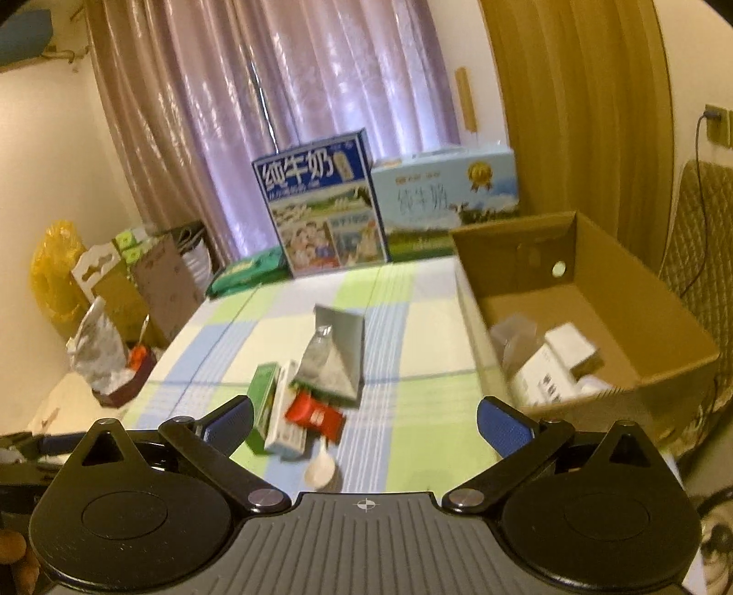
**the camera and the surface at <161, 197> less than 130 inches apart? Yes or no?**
yes

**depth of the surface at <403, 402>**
16.2 inches

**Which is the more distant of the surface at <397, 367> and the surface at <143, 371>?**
the surface at <143, 371>

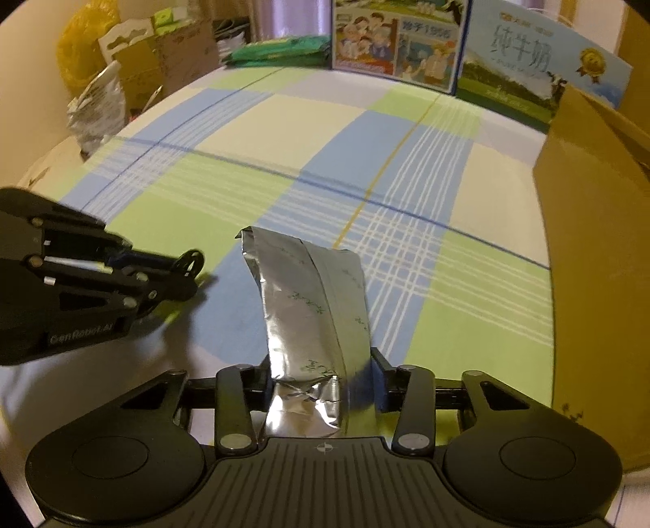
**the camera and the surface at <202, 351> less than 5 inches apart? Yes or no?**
no

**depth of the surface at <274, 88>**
16.1 inches

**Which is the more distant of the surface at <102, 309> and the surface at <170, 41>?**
the surface at <170, 41>

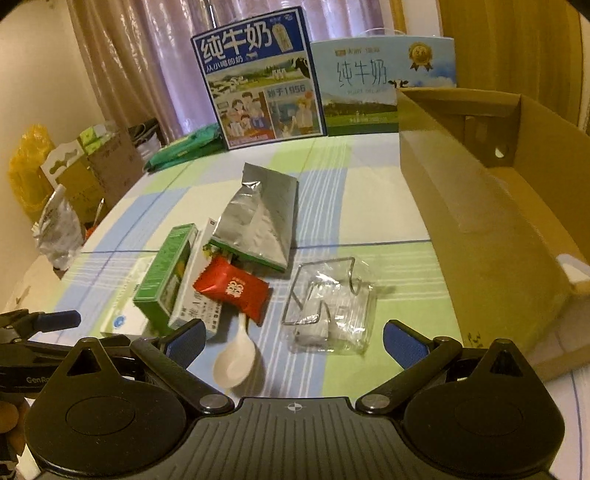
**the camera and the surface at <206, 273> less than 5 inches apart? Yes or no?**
no

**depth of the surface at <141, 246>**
15.3 inches

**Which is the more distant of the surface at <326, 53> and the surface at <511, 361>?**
the surface at <326, 53>

